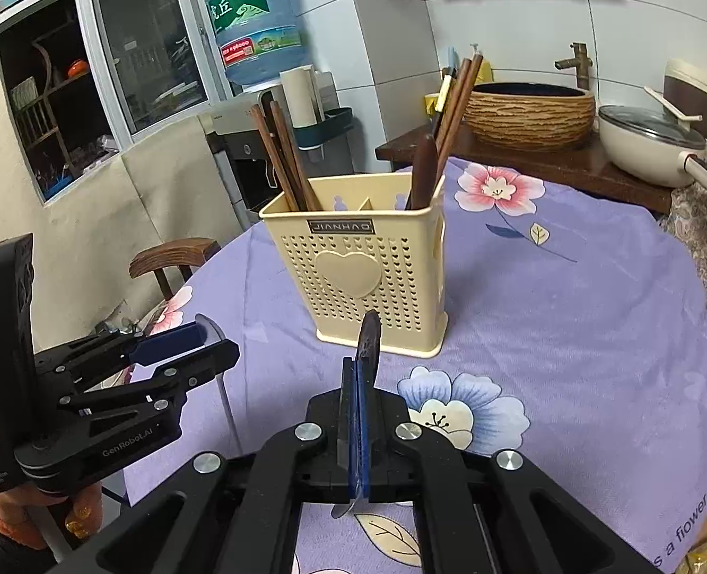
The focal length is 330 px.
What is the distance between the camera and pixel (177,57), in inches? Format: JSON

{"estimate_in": 33.5}

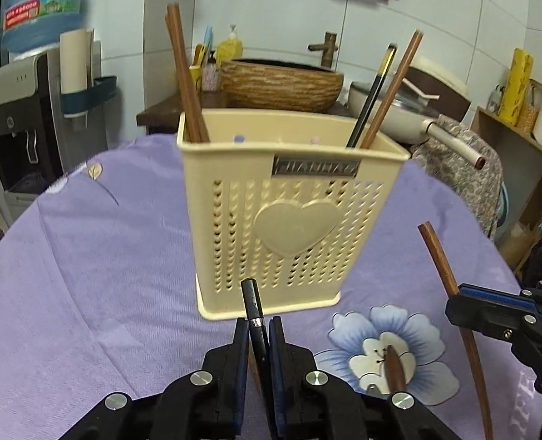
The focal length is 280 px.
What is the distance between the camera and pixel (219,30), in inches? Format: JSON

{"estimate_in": 36.8}

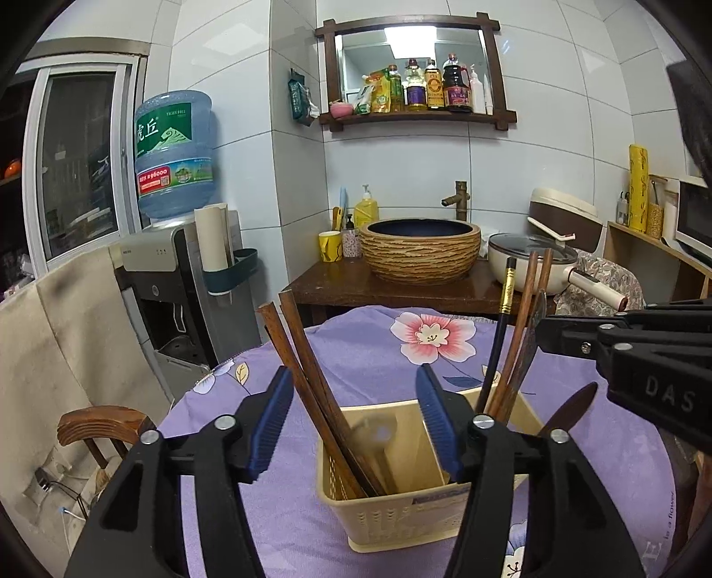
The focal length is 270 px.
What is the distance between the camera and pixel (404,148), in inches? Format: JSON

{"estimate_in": 37.5}

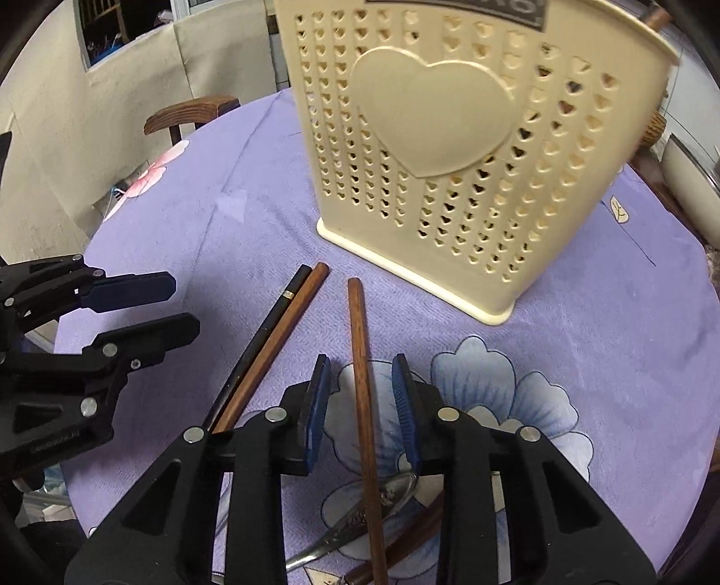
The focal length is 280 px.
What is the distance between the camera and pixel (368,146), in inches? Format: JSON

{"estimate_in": 4.2}

